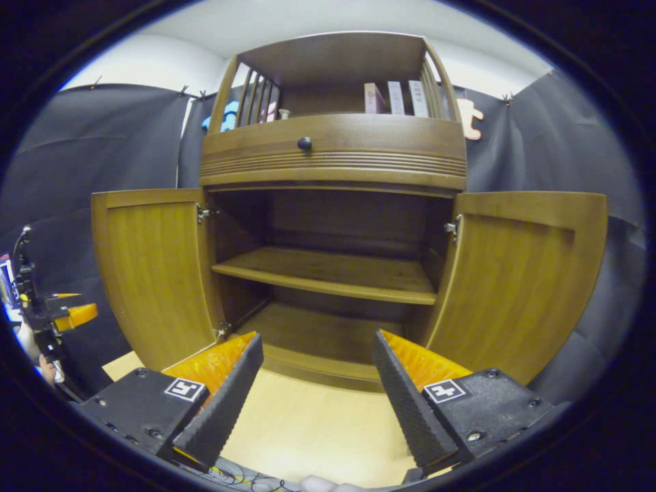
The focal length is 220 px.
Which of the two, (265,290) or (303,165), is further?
(265,290)

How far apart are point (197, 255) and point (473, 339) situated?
1.733ft

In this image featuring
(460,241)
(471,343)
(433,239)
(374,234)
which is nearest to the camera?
(471,343)

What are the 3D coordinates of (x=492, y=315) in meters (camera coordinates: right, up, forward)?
(0.185, -0.086, 0.181)

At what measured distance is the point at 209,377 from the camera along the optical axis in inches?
2.99

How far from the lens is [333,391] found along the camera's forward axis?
460mm

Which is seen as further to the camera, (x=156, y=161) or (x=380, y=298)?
(x=156, y=161)

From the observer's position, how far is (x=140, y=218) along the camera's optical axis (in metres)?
0.273

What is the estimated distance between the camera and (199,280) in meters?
0.426

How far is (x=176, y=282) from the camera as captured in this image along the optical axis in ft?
1.196

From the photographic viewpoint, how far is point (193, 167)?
2.821ft

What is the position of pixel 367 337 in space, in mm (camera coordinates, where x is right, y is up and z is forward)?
(125, -316, 608)

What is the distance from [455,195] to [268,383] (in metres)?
0.647

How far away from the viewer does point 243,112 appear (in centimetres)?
48.5

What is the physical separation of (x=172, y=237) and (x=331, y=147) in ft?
1.150

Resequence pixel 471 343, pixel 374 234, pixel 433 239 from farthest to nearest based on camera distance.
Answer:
pixel 374 234 > pixel 433 239 > pixel 471 343

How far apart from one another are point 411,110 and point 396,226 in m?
0.390

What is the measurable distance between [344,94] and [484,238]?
2.150 feet

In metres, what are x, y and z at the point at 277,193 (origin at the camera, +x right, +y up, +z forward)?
(-0.164, 0.196, 0.674)

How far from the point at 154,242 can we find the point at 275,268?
0.273m

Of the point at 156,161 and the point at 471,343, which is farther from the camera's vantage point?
the point at 156,161

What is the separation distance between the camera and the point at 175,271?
0.361 meters

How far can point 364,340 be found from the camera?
0.591 metres
